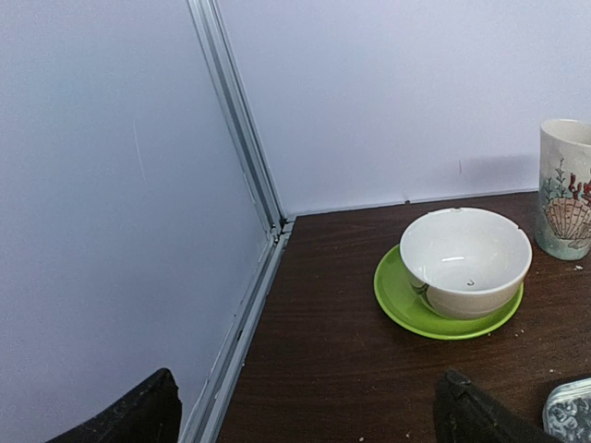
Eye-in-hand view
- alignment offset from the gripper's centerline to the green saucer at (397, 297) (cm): right: 8.7, down: 8.9
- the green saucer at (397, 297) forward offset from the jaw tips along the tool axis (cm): 17.0
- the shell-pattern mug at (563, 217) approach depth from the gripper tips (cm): 16.5
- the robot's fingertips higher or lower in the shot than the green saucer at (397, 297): lower
